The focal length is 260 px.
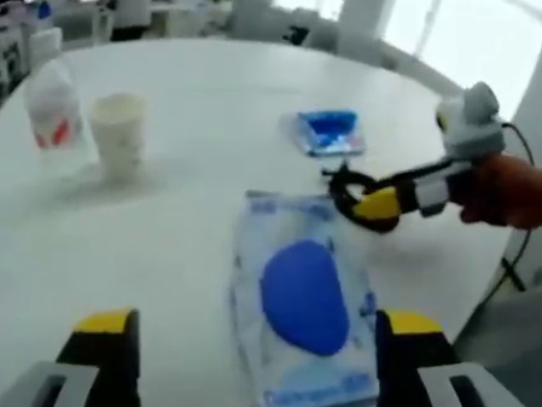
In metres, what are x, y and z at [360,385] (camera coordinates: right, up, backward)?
(0.073, -0.141, -0.155)

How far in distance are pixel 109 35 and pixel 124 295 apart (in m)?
2.68

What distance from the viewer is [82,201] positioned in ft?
0.72

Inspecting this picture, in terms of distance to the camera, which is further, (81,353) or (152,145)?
(152,145)

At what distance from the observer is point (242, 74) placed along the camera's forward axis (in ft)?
1.96

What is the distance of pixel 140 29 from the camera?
6.355ft

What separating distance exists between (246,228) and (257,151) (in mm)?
150

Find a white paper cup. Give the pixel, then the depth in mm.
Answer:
(117, 132), 207 mm

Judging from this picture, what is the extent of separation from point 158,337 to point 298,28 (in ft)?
9.16

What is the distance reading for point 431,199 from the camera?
0.723 feet

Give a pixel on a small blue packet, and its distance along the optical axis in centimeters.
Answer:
[328, 129], 41.4 centimeters

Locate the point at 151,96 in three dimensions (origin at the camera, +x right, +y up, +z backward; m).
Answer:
(-0.221, 0.204, -0.416)

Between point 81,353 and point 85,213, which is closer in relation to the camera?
point 81,353

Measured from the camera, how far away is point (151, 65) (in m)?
0.54

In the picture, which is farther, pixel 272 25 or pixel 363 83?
pixel 272 25

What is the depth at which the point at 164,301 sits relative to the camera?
0.18m

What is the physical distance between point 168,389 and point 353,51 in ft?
5.73

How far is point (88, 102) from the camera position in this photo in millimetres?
364

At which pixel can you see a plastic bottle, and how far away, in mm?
(51, 111), 158 mm

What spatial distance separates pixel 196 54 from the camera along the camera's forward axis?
67.3cm
